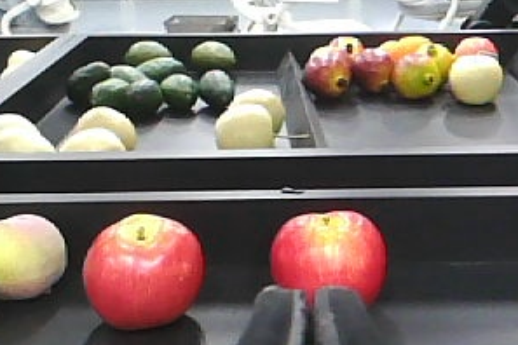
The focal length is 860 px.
width of the apple seen at 145,263 in scene (cm)	9.7
the apple seen at 145,263 observed depth (cm)	68.3
